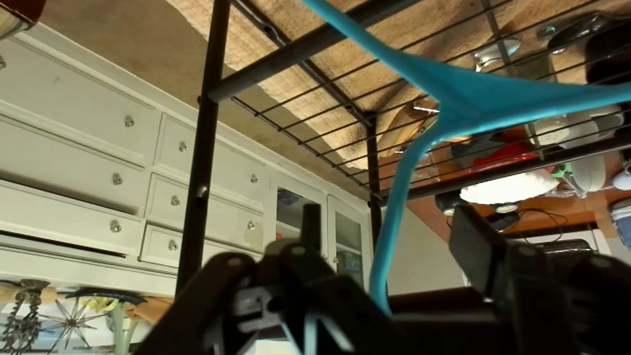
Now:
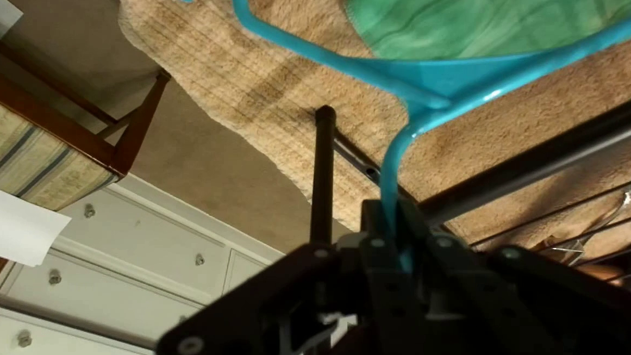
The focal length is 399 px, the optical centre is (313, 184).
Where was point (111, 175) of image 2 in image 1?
[19, 21]
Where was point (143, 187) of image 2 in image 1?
[58, 40]
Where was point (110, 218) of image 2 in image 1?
[25, 73]
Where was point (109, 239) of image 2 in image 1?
[27, 94]
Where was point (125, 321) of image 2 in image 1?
[56, 176]
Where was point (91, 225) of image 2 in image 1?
[3, 78]
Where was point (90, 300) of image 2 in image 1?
[15, 155]
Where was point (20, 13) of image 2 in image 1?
out of view
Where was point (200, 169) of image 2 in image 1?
[122, 25]
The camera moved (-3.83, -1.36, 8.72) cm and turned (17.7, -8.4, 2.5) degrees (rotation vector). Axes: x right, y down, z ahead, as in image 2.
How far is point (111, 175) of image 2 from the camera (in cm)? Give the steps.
Same point in image 1: (19, 21)
Lens distortion: small
With the camera's turn undone = (19, 21) rotated by (-17.7, 8.4, -2.5) degrees = (113, 170)
Shift in y = 170 − 175 = -5 px, too small to triangulate
Depth by eye ≈ 90.2 cm
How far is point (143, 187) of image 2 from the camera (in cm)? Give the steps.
Same point in image 1: (58, 40)
Lens distortion: small
With the camera's turn undone = (58, 40) rotated by (-17.7, 8.4, -2.5) degrees = (142, 183)
Shift in y = 183 − 187 = -4 px, too small to triangulate
Depth by eye ≈ 157.4 cm
